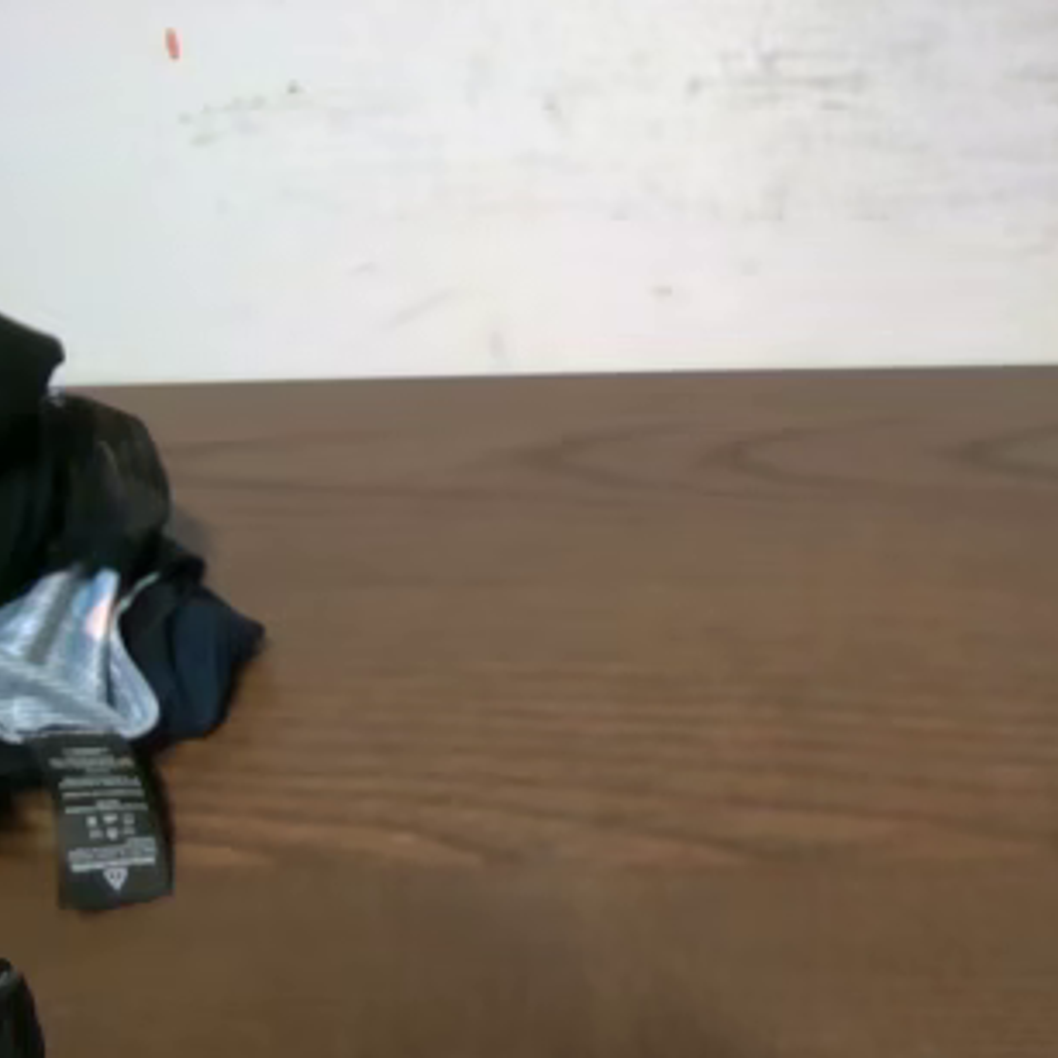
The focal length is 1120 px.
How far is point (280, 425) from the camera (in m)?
0.561
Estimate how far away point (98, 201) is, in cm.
56.3
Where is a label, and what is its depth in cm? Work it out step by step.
Location: (115, 842)
Endpoints: (90, 734), (119, 904)
Size in pixels = sqrt((119 - 90)**2 + (904 - 734)**2) = 172 px
Real size ~ 5.0 cm
Distance = focal length * real size / size in pixels = 1120 * 5.0 / 172 = 32.6 cm
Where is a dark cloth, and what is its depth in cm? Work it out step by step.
Location: (191, 639)
Endpoints: (123, 614), (232, 692)
Size in pixels = sqrt((232 - 123)**2 + (692 - 614)**2) = 134 px
Real size ~ 4.2 cm
Distance = focal length * real size / size in pixels = 1120 * 4.2 / 134 = 35.1 cm
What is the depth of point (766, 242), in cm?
56.6
